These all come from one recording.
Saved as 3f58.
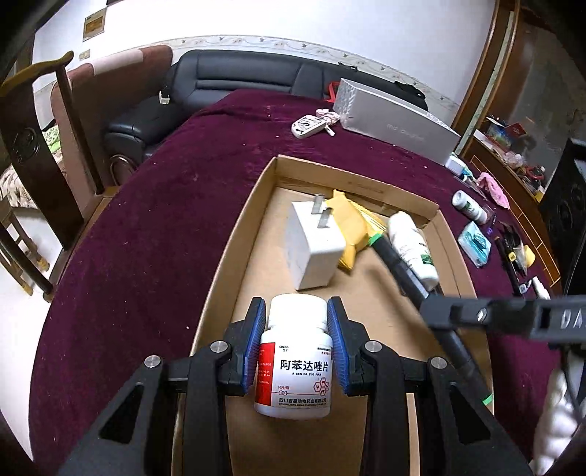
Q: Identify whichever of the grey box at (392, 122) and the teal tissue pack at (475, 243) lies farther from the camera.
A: The grey box
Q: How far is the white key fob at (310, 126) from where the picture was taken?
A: 13.5in
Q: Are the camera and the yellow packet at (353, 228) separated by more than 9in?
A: No
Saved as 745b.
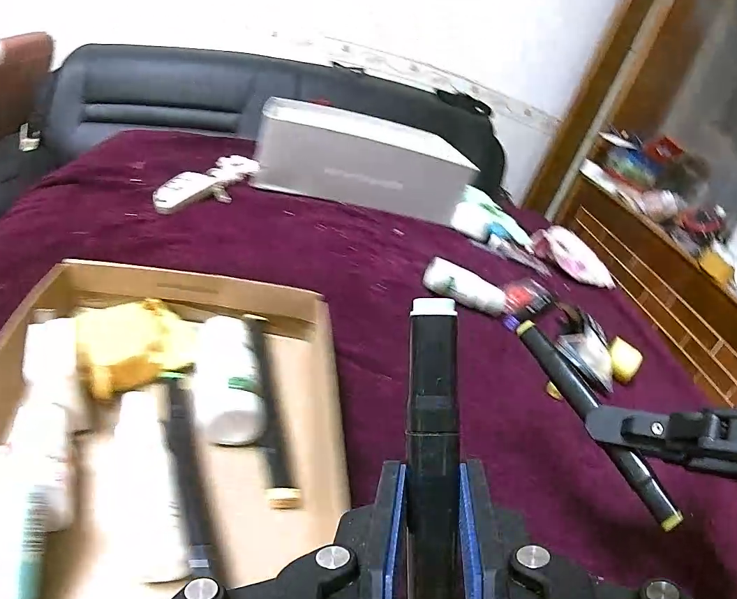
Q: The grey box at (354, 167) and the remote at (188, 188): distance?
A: 8.1in
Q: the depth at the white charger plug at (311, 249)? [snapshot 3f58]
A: 4.9in
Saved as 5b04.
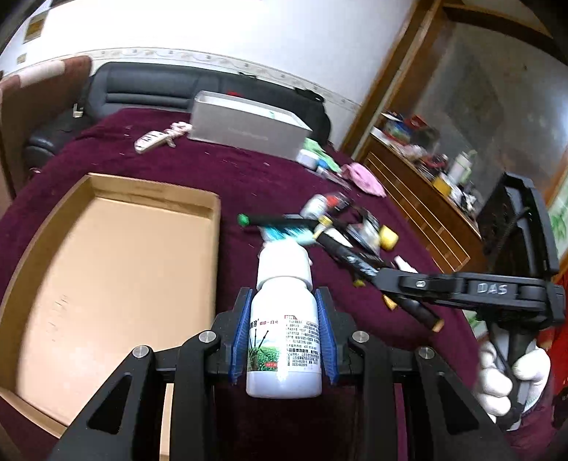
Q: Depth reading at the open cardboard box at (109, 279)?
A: 6.9in
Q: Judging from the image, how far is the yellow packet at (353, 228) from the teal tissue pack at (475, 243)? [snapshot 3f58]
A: 8.7in
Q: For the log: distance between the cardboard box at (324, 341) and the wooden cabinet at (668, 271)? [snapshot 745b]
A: 44.5in
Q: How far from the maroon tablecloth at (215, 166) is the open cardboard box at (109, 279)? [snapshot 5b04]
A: 12.1in
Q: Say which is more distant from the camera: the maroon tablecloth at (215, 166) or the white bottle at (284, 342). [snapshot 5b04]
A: The maroon tablecloth
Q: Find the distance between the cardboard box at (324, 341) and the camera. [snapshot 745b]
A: 10.5in
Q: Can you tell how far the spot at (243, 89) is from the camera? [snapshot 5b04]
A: 50.3in
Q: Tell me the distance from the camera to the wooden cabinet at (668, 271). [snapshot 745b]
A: 39.0in
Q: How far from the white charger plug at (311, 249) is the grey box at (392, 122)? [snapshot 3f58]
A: 16.4in
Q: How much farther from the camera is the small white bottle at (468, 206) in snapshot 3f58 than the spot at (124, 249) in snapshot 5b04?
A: 3.5in
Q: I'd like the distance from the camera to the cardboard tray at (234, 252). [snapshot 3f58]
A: 5.4in
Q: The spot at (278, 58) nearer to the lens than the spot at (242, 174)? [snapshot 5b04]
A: No
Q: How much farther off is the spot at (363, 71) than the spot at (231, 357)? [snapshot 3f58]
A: 43.0in
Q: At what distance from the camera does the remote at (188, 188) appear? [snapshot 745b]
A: 17.5in
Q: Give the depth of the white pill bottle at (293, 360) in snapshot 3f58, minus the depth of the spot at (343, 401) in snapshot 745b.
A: -7.8in
